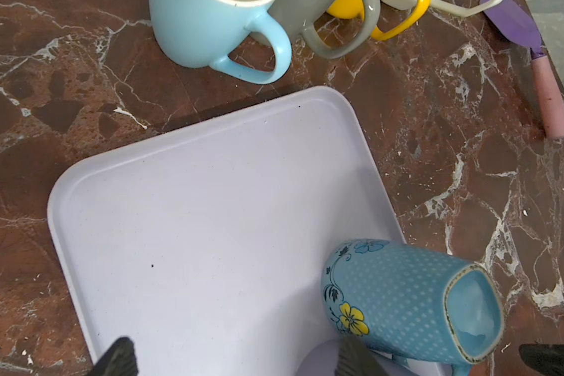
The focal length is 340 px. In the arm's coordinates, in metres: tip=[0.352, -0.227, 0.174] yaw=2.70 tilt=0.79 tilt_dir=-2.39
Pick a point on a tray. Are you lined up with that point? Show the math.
Tray: pixel (197, 222)
Going straight down, the gripper lands at: (154, 298)
Error right in the picture: about 0.029 m
Error up in the picture: about 0.050 m
Picture right, in the arm's axes = (cos(yaw), sin(yaw)) = (cos(2.70), sin(2.70)) = (-0.904, 0.427)
Picture up, in the arm's axes = (-sin(yaw), cos(yaw)) = (-0.427, -0.904)
Move = error right * picture right + error up * picture up = 0.029 * (-0.904, 0.427) + 0.050 * (-0.427, -0.904) = (-0.048, -0.033) m
Target = tip + move = (0.352, -0.227) + (-0.048, -0.033) = (0.304, -0.260) m
Length of the move = sqrt((-0.048)^2 + (-0.033)^2) = 0.058 m
Lined up (within 0.02 m)? 0.058 >= 0.02, so no
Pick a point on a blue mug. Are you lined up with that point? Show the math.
Blue mug: pixel (414, 299)
Going straight down, the gripper lands at: (154, 298)
Error right in the picture: about 0.149 m
Error up in the picture: about 0.001 m
Picture right, in the arm's axes = (cos(yaw), sin(yaw)) = (cos(2.70), sin(2.70)) = (-0.904, 0.427)
Picture up, in the arm's axes = (-sin(yaw), cos(yaw)) = (-0.427, -0.904)
Move = error right * picture right + error up * picture up = 0.149 * (-0.904, 0.427) + 0.001 * (-0.427, -0.904) = (-0.135, 0.063) m
Target = tip + move = (0.352, -0.227) + (-0.135, 0.063) = (0.217, -0.164) m
Length of the move = sqrt((-0.135)^2 + 0.063^2) = 0.149 m
Lined up (within 0.02 m)? 0.149 >= 0.02, so no
